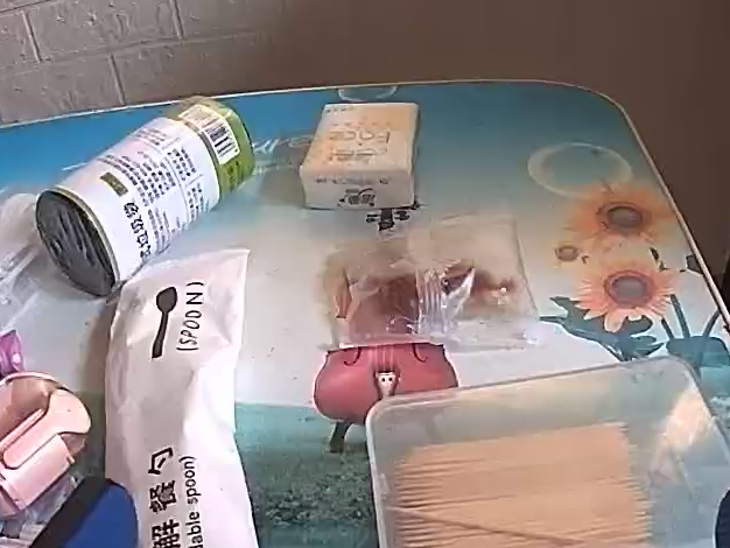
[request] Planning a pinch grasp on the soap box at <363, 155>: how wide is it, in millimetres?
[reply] 49 mm wide.
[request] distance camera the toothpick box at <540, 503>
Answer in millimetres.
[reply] Close to 180 mm.
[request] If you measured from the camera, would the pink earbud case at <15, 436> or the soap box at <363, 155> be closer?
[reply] The pink earbud case is closer to the camera.
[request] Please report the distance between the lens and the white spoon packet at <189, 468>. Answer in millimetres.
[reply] I'd estimate 181 mm.
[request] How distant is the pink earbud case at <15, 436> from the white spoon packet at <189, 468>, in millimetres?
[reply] Straight line: 57 mm.
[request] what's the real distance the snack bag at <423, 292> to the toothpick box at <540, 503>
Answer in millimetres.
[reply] Around 93 mm, point to point.
